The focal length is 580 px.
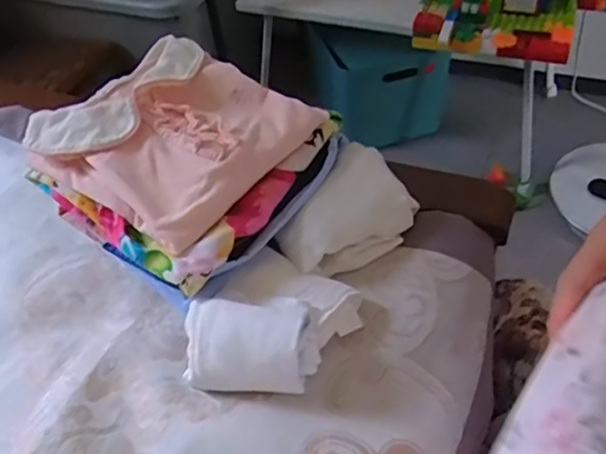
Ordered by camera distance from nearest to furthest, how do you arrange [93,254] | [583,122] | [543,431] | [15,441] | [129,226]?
1. [543,431]
2. [15,441]
3. [129,226]
4. [93,254]
5. [583,122]

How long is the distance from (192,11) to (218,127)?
2.691ft

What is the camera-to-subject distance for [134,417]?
0.44m

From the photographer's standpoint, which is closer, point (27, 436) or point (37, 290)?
point (27, 436)

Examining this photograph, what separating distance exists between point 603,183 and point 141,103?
94.0 centimetres

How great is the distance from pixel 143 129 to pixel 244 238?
5.59 inches

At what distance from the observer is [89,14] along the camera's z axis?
130.7 cm

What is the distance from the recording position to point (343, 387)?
43.7 centimetres

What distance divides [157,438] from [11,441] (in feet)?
0.36

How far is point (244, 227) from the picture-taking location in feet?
1.56

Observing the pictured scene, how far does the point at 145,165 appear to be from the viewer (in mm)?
496

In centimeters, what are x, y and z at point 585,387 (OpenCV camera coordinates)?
(12.7, 7.2, 25.9)

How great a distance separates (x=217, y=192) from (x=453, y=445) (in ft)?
0.86

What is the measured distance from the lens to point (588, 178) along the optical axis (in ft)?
3.72

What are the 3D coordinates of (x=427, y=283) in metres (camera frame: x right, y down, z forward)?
(0.104, 0.047, 0.485)

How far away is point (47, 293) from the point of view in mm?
527

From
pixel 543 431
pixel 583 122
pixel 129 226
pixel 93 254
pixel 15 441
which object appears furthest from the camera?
pixel 583 122

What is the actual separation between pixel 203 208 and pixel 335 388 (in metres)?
0.17

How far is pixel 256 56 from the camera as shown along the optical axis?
1244 mm

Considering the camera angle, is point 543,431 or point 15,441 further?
point 15,441

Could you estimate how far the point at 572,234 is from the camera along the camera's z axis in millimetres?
1121

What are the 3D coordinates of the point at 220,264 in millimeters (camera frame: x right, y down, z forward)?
(-65, 30, 455)

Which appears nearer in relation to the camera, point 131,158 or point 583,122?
point 131,158
